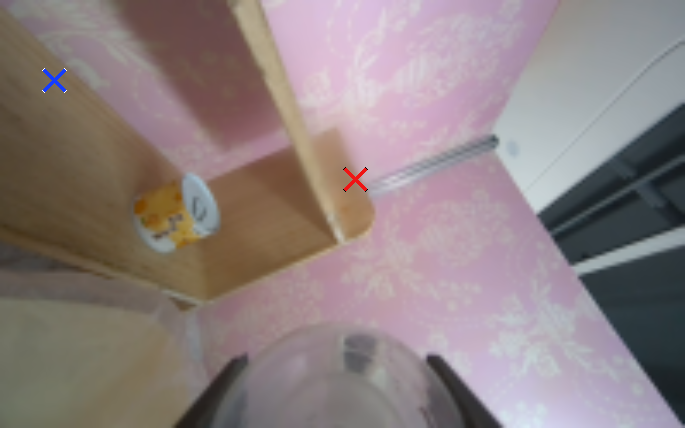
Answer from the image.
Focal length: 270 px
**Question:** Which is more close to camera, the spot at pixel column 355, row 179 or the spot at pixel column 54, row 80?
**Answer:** spot at pixel column 54, row 80

